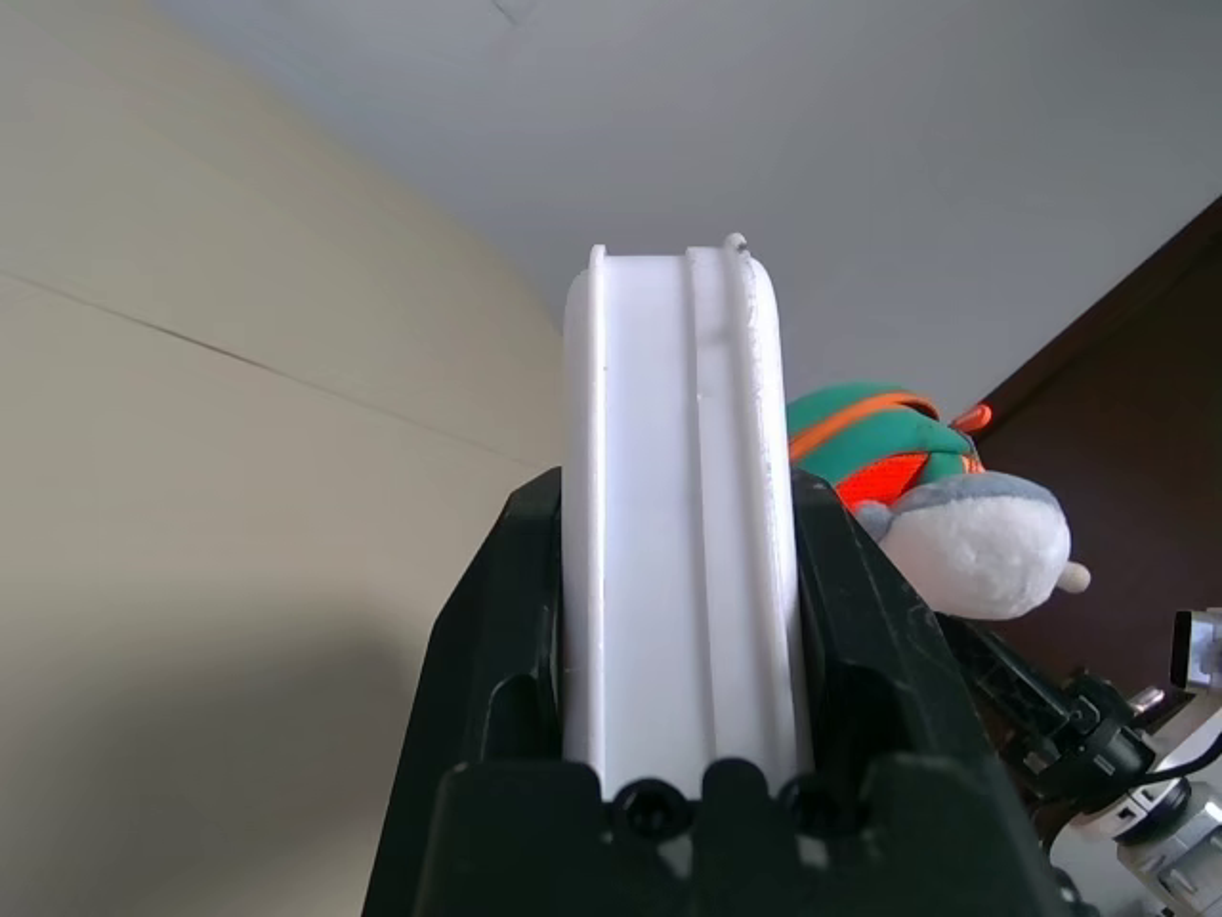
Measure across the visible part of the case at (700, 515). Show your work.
Actual span: about 2.8 cm
Endpoints: (563, 525), (790, 509)
Span in pixels = sqrt((790 - 563)^2 + (525 - 509)^2) = 228 px
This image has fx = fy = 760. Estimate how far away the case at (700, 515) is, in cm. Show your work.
Distance = focal length * actual span / span in pixels = 760 * 2.8 / 228 = 9.3 cm
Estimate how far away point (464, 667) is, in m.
0.078
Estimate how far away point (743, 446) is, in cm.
9.3
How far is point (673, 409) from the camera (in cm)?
9.6
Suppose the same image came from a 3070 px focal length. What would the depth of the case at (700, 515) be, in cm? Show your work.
Distance = focal length * actual span / span in pixels = 3070 * 2.8 / 228 = 37.7 cm
